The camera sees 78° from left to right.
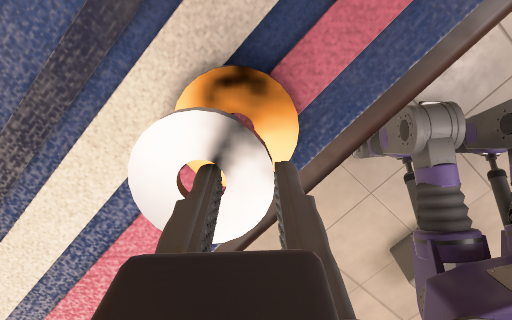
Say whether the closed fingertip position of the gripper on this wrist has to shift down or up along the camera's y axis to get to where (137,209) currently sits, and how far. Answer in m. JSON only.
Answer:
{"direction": "down", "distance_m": 0.037}

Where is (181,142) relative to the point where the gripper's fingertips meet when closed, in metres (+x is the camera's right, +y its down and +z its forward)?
(-0.032, -0.018, -0.013)

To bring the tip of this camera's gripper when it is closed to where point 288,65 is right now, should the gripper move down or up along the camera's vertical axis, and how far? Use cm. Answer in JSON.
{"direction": "up", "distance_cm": 8.1}

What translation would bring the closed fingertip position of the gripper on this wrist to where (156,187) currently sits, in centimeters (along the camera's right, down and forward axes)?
(-4.8, 0.5, -0.3)

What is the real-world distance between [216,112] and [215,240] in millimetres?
72

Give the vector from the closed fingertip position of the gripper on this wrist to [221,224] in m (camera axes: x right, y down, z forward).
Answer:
(-0.015, 0.026, 0.004)

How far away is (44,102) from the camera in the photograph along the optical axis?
0.251 m

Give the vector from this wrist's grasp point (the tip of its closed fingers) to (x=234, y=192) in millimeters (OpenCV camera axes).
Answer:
(-7, 8, -3)

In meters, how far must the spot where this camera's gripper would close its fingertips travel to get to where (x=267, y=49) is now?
0.119

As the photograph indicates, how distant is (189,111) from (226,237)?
0.072 meters

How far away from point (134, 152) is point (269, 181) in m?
0.069

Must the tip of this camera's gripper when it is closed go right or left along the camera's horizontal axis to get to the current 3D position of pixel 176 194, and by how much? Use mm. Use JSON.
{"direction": "left", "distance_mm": 37}

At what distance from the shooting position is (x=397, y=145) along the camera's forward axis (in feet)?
2.222

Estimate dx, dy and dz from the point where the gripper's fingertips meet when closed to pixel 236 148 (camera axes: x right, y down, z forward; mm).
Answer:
(-5, -15, -12)

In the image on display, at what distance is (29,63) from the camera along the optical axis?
245 millimetres

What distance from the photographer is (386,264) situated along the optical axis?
1.238m

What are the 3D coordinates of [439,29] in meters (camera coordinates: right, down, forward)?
(0.137, -0.097, 0.236)

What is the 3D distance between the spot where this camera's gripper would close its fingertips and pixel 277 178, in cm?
2.6

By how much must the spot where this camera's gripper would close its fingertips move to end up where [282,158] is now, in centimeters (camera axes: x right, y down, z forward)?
(2.6, -1.0, 9.1)

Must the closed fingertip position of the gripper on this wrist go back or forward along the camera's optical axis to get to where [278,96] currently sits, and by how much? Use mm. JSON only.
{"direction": "forward", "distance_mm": 72}
